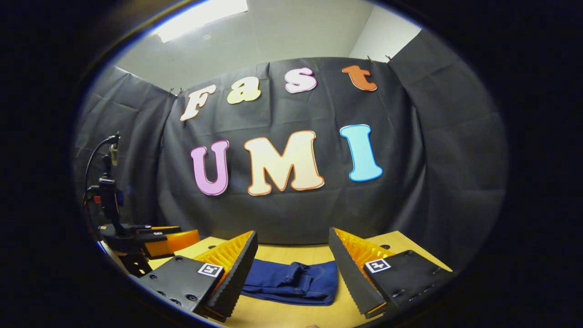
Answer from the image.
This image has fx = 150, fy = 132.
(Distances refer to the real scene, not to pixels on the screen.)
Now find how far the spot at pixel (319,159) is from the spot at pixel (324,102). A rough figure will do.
0.37 meters

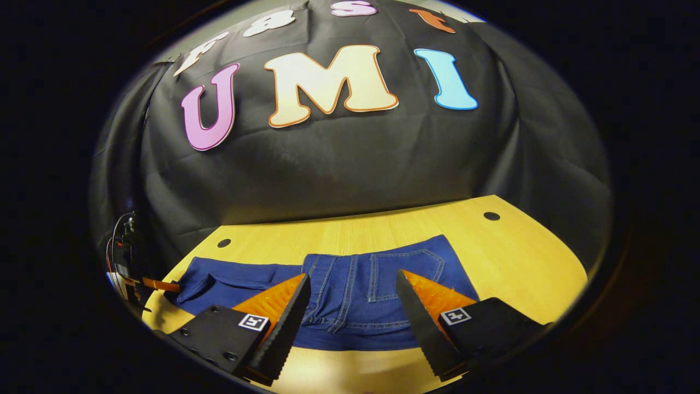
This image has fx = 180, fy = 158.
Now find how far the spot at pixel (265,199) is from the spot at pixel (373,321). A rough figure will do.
0.52 meters

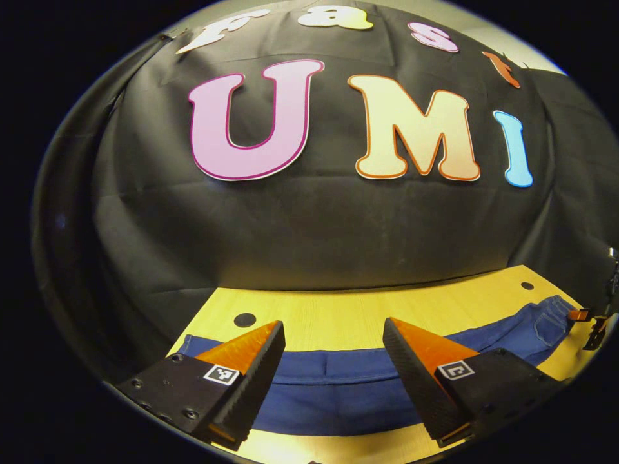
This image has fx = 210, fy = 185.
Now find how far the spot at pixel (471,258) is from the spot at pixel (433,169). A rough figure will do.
0.34 meters

